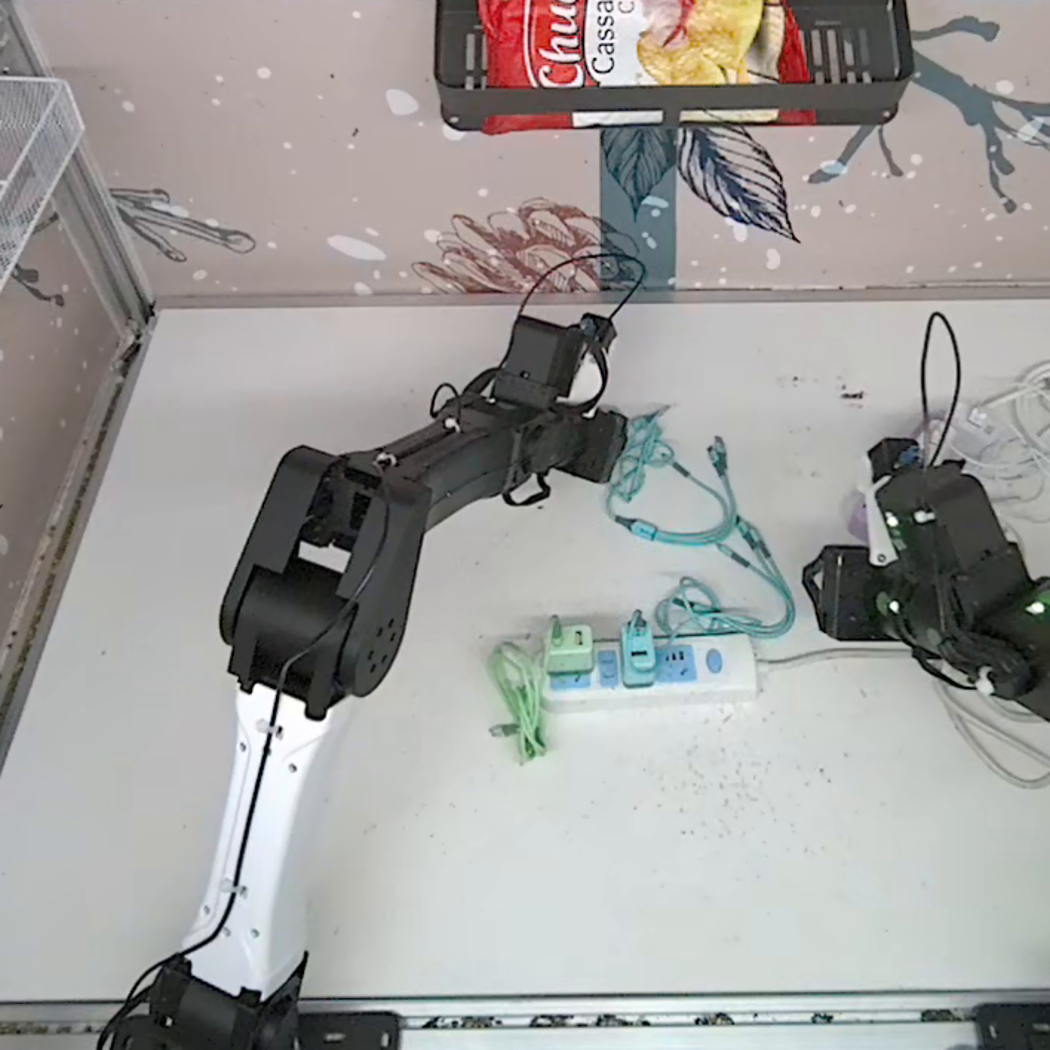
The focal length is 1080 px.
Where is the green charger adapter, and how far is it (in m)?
(571, 647), 0.881 m
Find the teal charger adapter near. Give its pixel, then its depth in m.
(638, 641), 0.881 m
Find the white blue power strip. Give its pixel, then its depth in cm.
(678, 665), 91.7 cm
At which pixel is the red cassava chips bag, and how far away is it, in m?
(593, 24), 0.909 m
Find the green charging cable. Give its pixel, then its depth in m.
(524, 685), 0.906 m
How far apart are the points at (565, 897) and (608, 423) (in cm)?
39.7
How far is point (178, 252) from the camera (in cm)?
124.7
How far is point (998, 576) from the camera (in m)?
0.669
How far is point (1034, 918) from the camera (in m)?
0.819
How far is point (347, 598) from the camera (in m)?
0.612
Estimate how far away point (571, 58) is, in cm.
91.0
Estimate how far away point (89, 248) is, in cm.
120.1
